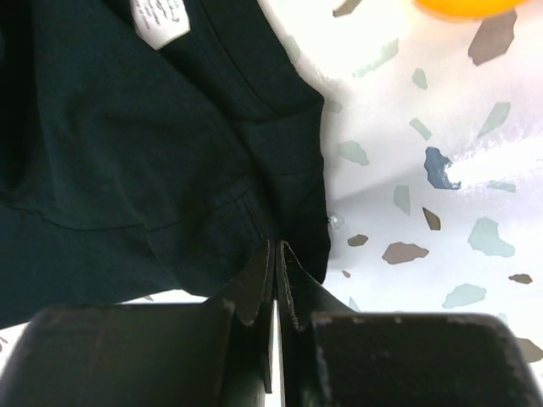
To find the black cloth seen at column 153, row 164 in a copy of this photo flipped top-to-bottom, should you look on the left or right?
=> left
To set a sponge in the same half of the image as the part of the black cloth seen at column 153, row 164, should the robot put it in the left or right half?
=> left
